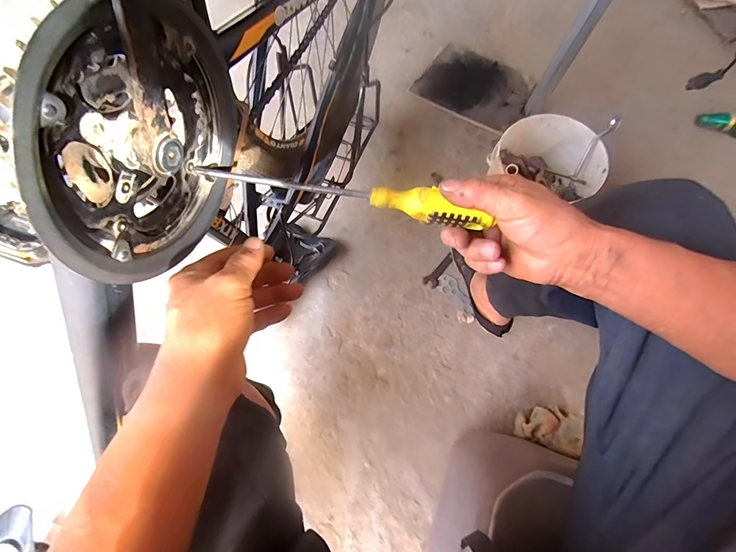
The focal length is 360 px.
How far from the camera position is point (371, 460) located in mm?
739

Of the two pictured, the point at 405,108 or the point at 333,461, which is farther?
the point at 405,108

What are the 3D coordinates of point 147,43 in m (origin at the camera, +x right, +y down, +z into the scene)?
(-0.114, -0.119, 0.186)

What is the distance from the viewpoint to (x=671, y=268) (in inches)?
10.59

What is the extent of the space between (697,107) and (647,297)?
1063mm

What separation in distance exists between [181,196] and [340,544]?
71.8 centimetres

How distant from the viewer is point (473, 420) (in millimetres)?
748

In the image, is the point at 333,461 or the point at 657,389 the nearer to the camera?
the point at 657,389

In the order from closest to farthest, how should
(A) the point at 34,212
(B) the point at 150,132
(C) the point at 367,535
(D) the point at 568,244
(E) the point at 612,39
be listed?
(A) the point at 34,212, (B) the point at 150,132, (D) the point at 568,244, (C) the point at 367,535, (E) the point at 612,39

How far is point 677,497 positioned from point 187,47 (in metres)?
0.509

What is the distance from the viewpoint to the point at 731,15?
0.941 metres

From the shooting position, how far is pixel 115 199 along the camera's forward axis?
0.238m

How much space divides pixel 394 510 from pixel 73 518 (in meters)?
0.681

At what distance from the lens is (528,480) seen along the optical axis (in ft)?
1.424

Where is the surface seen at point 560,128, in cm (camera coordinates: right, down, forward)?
(39.4, -30.1, 74.1)

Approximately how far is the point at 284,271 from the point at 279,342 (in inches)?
21.19

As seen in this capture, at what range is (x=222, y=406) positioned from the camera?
221mm

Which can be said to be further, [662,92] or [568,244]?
[662,92]

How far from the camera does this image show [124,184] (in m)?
0.241

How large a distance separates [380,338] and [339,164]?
1.347 feet

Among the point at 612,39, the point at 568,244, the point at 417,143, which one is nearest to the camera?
the point at 568,244

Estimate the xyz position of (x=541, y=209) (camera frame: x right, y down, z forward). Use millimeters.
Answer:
(127, -49, 266)

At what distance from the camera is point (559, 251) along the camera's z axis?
27.4 cm
